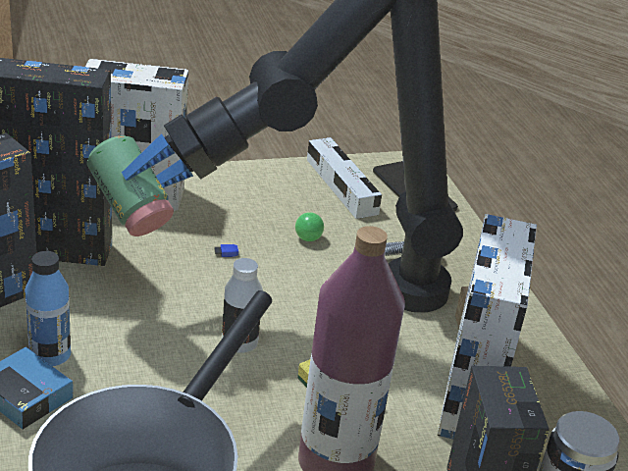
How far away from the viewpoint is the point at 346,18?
121.3 centimetres

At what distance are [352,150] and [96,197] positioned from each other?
2195mm

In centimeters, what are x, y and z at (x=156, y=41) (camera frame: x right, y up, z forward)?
(-60.8, 74.8, 409.4)

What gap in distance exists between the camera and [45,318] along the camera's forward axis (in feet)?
4.085

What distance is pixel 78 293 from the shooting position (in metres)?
1.409

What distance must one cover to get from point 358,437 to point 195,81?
112.64 inches

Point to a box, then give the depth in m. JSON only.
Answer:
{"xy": [491, 308], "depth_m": 1.141}

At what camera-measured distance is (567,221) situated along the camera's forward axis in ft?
10.863

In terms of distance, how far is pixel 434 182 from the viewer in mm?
1348

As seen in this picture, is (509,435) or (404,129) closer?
(509,435)

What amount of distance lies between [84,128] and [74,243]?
0.599ft

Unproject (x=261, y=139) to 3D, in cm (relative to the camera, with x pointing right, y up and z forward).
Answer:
(-17.5, 32.0, 354.2)

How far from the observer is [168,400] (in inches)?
43.97

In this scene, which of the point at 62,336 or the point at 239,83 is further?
the point at 239,83

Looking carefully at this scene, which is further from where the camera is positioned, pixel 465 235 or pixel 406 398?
pixel 465 235

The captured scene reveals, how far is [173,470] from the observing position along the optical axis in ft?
3.822

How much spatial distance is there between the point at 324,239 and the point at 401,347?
10.02 inches

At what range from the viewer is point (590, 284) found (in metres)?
3.041
